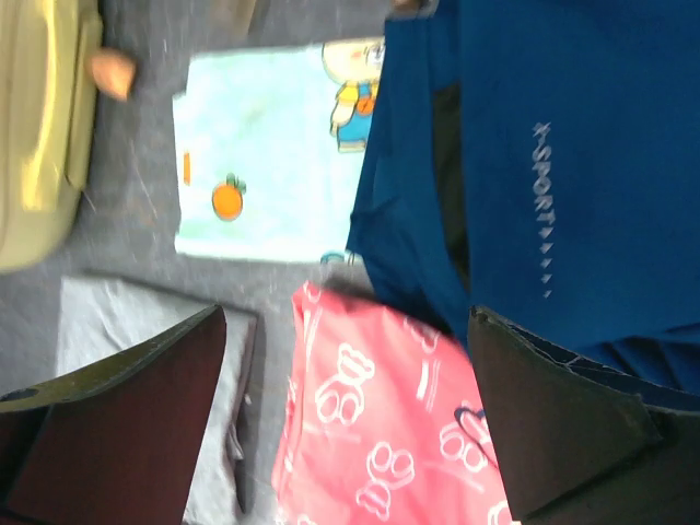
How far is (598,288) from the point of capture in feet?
0.763

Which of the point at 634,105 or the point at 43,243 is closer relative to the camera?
the point at 634,105

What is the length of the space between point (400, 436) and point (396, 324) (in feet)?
0.322

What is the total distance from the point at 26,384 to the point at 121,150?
0.342 metres

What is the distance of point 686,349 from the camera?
0.243 meters

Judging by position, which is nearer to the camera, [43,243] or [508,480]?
[508,480]

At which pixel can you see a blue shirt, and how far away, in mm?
(569,164), 235 mm

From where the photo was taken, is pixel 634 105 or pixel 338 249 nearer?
pixel 634 105

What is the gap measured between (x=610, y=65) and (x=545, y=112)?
3.9 cm

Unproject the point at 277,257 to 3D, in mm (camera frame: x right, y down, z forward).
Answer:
(-67, -6, 395)

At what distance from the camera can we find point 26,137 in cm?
38.6

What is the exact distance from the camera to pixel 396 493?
35.7cm

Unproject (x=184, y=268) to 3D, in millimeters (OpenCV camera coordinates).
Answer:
(-173, 5, 446)

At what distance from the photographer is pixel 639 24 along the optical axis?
0.736 ft

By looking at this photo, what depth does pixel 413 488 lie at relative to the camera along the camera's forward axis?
0.350 m

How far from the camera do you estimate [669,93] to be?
0.721 ft

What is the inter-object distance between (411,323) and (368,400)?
0.251 feet

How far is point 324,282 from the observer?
39.2 cm
